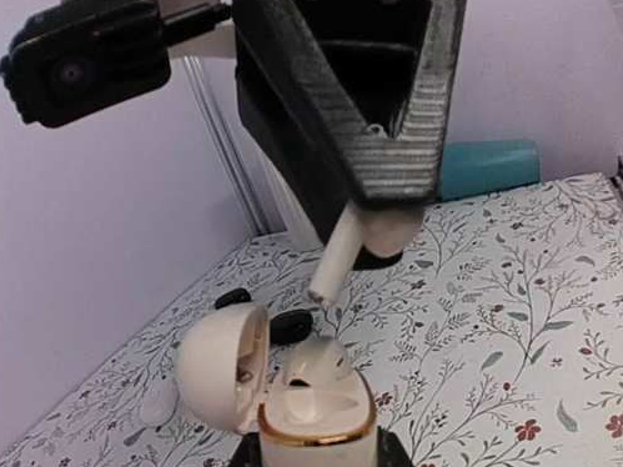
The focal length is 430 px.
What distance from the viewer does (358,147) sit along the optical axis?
81 mm

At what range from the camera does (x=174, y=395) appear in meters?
0.43

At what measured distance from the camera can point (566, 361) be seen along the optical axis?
27.6cm

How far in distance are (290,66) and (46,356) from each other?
0.60 m

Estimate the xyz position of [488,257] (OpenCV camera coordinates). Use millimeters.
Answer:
(207, 28, 468)

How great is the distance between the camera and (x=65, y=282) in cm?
56.2

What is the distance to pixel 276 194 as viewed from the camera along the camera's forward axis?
26.99 inches

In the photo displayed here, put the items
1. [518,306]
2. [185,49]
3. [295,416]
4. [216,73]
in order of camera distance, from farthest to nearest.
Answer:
[216,73], [518,306], [185,49], [295,416]

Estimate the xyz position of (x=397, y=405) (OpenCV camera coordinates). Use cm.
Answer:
(6.8, 13.6, 31.5)

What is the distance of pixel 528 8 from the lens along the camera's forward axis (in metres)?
0.54

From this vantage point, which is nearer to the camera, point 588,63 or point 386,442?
point 386,442

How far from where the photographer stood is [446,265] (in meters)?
0.49

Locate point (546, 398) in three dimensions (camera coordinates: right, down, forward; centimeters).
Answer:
(16.6, 11.8, 25.6)

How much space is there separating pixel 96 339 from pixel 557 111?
0.82 meters

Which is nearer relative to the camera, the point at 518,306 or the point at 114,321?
the point at 518,306

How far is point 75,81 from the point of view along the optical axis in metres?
0.11

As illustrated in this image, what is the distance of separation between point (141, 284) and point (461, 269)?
509 millimetres

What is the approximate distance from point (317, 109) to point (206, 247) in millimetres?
770

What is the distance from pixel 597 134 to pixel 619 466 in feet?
1.91

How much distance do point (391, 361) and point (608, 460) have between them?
0.21 metres

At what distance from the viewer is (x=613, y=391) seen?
0.751 feet

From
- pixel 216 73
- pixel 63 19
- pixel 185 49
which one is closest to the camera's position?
pixel 63 19
